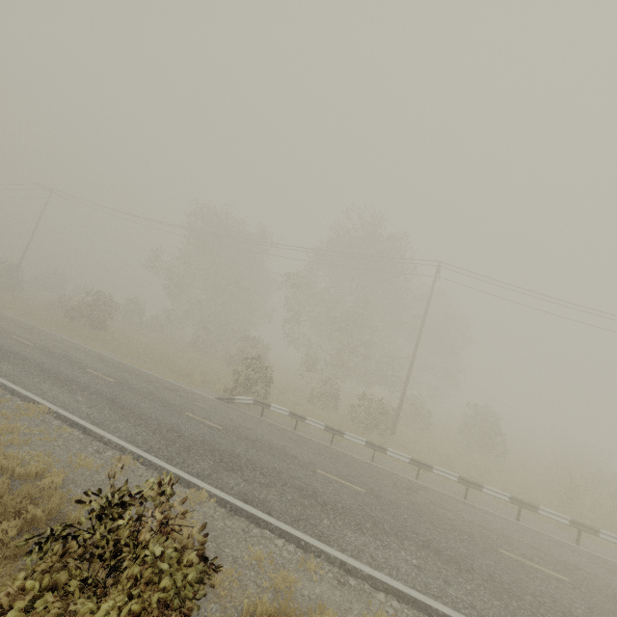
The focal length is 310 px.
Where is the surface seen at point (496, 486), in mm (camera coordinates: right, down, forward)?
(9226, 8707, 15102)

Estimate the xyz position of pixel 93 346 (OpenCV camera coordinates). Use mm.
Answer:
(-14200, 2521, 20422)

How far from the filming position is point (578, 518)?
14477mm

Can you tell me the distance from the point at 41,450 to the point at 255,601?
654cm

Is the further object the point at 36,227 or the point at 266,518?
the point at 36,227

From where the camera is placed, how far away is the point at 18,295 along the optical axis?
108 feet

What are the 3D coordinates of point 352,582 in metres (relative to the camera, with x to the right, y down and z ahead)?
(0.92, 5.78, 6.50)

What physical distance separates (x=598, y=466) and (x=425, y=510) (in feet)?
85.0

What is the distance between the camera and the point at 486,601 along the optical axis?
6891 millimetres

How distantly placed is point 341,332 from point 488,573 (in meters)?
18.6

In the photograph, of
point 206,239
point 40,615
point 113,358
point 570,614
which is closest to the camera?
point 40,615

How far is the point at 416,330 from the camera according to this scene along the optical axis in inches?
1235

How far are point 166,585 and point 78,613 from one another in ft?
2.43

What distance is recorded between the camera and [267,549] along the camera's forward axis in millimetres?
6750

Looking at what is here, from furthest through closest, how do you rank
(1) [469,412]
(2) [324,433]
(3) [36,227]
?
(1) [469,412] > (3) [36,227] > (2) [324,433]

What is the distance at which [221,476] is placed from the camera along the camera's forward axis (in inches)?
346

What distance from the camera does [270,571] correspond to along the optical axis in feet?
19.9

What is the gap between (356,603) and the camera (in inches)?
237

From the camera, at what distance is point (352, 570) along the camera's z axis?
22.2ft

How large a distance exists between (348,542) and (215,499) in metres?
3.45

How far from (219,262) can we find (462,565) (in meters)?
29.6

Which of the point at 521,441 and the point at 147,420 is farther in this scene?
the point at 521,441

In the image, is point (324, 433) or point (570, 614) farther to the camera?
point (324, 433)
